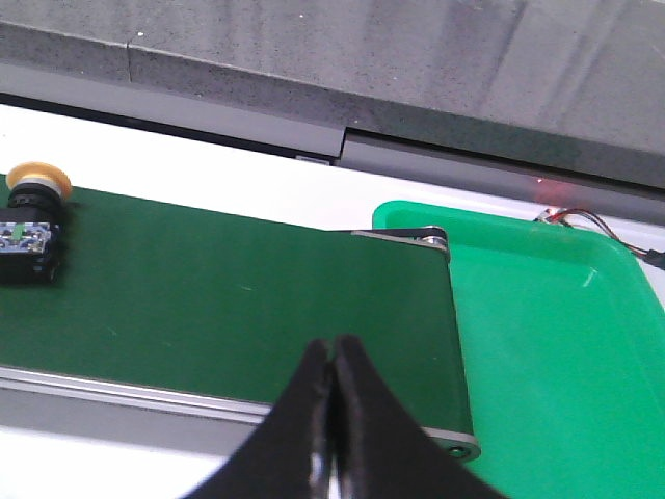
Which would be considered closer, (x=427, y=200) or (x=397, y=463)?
(x=397, y=463)

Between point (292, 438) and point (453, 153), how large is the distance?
52.0 cm

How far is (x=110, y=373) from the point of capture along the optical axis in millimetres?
279

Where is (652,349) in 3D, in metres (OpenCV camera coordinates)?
(0.271, 0.094, 0.433)

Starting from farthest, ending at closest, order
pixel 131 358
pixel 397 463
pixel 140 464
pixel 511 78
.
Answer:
1. pixel 511 78
2. pixel 140 464
3. pixel 131 358
4. pixel 397 463

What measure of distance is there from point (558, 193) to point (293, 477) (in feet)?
1.917

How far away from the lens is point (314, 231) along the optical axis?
388 millimetres

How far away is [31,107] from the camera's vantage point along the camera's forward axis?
547 millimetres

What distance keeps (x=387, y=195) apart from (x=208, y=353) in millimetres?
304

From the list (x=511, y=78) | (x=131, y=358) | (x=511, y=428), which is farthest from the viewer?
(x=511, y=78)

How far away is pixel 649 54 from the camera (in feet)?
2.490

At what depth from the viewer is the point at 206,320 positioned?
31.4cm

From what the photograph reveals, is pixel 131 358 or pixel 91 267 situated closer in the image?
pixel 131 358

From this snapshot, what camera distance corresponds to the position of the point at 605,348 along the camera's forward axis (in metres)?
0.444

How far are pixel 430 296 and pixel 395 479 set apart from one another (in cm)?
30.5

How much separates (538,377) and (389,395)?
1.201ft

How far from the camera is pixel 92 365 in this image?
280 mm

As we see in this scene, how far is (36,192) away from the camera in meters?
0.330

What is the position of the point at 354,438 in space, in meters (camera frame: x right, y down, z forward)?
(0.004, 0.029, 0.074)

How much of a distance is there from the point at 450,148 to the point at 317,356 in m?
0.489

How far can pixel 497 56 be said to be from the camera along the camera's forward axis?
64.0cm

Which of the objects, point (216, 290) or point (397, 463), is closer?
point (397, 463)

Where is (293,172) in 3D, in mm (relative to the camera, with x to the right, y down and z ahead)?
(-38, -70, 548)
